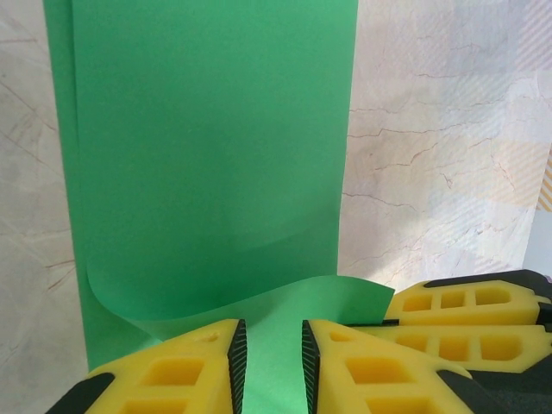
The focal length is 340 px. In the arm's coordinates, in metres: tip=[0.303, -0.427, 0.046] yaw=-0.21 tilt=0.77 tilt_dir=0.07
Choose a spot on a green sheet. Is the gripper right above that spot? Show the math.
Green sheet: at (202, 109)
Spot straight below the gripper: (249, 320)
Error right in the picture: about -0.005 m
Error up in the picture: about 0.060 m
Picture right, in the arm's axes = (cos(yaw), sin(yaw)) = (cos(-0.21), sin(-0.21)) = (0.978, -0.208)
Picture up, in the arm's axes = (-sin(yaw), cos(yaw)) = (0.208, 0.978)
Move = error right * picture right + error up * picture up = -0.005 * (0.978, -0.208) + 0.060 * (0.208, 0.978) = (0.008, 0.060) m
New position = tip + move = (0.303, -0.427) + (0.008, 0.060) = (0.311, -0.367) m
Distance to move = sqrt(0.008^2 + 0.060^2) = 0.061 m
Lined up (within 0.02 m)? 0.061 >= 0.02, so no
